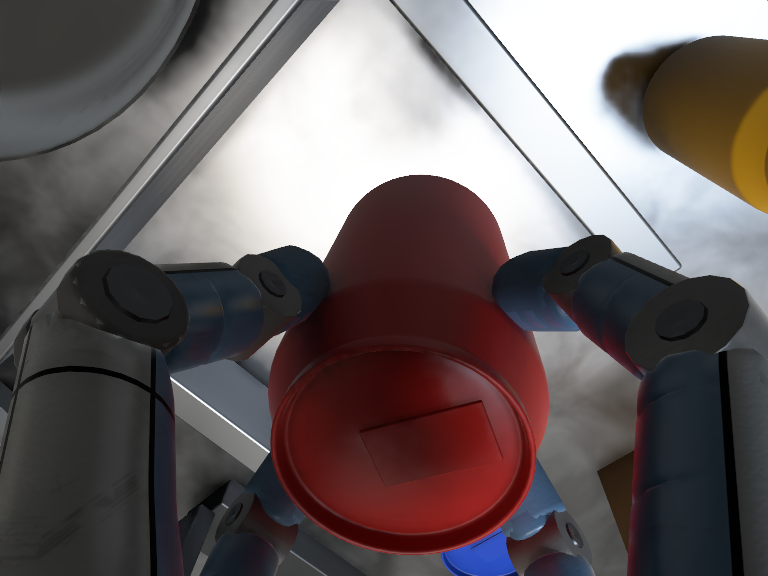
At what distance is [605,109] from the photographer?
29.4 centimetres

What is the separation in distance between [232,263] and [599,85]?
23.8 cm

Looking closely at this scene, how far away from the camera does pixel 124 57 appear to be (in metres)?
0.271

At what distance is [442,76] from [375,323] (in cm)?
23.0

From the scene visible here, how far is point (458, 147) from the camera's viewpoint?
309 mm

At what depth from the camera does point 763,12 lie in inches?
10.60

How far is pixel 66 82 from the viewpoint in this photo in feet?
0.921

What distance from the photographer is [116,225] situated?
0.798 ft

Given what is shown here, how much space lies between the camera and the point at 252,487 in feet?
0.414

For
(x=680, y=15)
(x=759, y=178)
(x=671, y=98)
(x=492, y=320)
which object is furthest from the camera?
(x=680, y=15)

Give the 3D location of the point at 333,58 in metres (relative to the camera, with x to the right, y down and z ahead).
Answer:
(-0.027, -0.122, 0.291)

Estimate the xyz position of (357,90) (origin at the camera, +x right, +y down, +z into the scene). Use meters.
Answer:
(-0.014, -0.107, 0.298)

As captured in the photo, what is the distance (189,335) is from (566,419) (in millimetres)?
366

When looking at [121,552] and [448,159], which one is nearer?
[121,552]

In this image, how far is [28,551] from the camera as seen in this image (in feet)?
0.141

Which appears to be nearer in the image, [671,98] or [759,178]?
[759,178]

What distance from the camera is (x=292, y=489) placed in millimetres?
109

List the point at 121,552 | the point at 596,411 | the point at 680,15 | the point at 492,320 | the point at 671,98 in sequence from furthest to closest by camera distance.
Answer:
1. the point at 596,411
2. the point at 680,15
3. the point at 671,98
4. the point at 492,320
5. the point at 121,552

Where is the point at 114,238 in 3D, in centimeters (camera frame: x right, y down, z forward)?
(-13.3, -2.4, 27.1)

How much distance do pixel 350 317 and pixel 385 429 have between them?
2.2 cm

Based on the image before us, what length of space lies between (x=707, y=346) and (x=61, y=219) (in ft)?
1.229

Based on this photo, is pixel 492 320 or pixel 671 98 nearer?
pixel 492 320

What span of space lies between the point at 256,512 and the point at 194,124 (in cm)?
15.7
